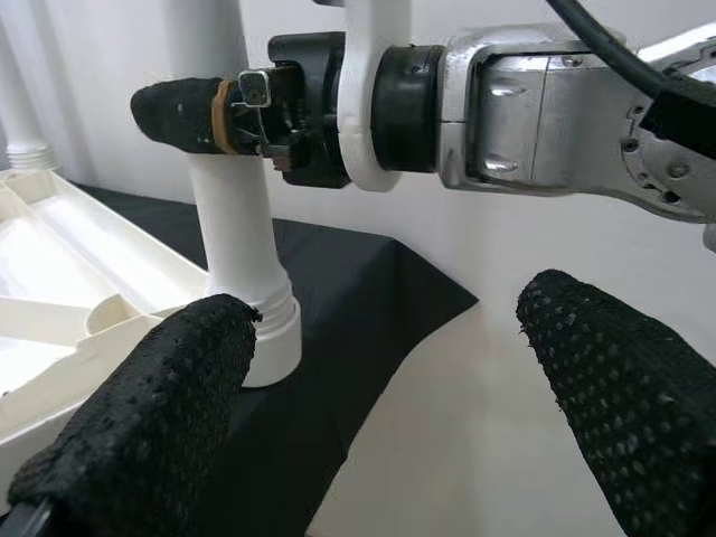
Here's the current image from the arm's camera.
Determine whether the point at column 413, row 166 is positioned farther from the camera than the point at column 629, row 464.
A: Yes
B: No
A

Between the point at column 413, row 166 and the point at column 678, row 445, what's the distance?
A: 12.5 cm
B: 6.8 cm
A

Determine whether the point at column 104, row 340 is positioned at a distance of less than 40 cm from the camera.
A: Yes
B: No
A

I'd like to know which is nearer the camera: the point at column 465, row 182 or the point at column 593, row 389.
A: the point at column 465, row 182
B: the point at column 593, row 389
B

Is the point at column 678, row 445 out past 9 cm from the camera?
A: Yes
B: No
B

